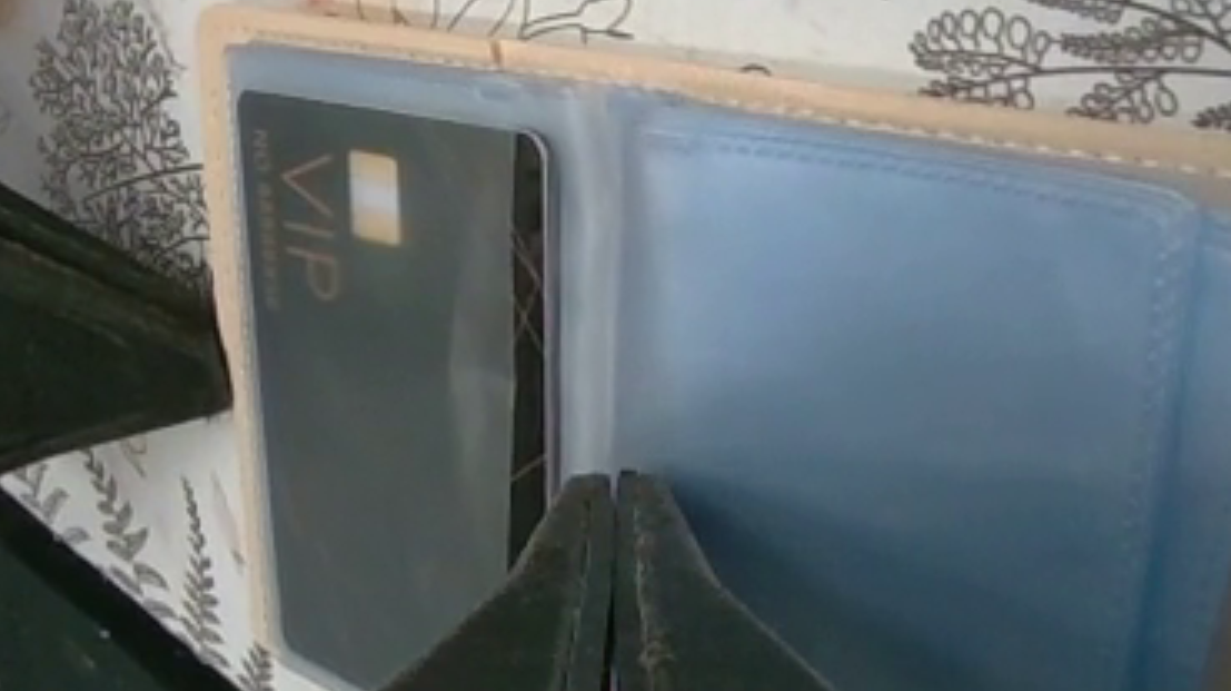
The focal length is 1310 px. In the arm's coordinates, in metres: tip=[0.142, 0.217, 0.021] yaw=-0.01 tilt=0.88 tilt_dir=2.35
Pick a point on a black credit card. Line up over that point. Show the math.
Black credit card: at (395, 228)
Going straight down, the gripper lands at: (670, 481)
Offset right in the image ~ -0.035 m
Offset up in the image ~ 0.028 m
Image right, in the arm's axes = (cos(yaw), sin(yaw)) = (cos(-0.01), sin(-0.01)) = (1.000, -0.010)
Image up, in the arm's axes = (-sin(yaw), cos(yaw)) = (0.010, 1.000)
Move = offset right * image right + offset up * image up = -0.035 * (1.000, -0.010) + 0.028 * (0.010, 1.000) = (-0.035, 0.028) m
New position = tip + move = (0.142, 0.217) + (-0.035, 0.028) = (0.107, 0.245) m
Distance to move = sqrt((-0.035)**2 + 0.028**2) = 0.045 m
Already lined up (within 0.02 m)? 0.045 >= 0.02, so no
